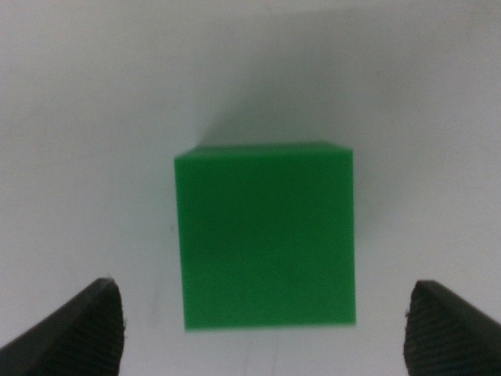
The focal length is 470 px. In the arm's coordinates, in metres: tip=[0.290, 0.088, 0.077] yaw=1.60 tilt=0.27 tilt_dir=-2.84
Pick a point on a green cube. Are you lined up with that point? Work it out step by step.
Green cube: at (264, 239)
Where the gripper would land: (266, 287)
Gap right in the image ≈ -0.001 m
Gap up in the image ≈ 0.015 m
Image right, in the arm's axes = (cos(yaw), sin(yaw)) = (cos(1.60), sin(1.60)) = (-0.029, 1.000)
Image up, in the arm's axes = (-sin(yaw), cos(yaw)) = (-1.000, -0.029)
Move = gap right * image right + gap up * image up = -0.001 * (-0.029, 1.000) + 0.015 * (-1.000, -0.029) = (-0.015, -0.001) m
Target = tip + move = (0.290, 0.088) + (-0.015, -0.001) = (0.275, 0.087) m
Distance to move = sqrt((-0.015)^2 + (-0.001)^2) = 0.015 m
Lined up (within 0.02 m)? 0.015 < 0.02, so yes
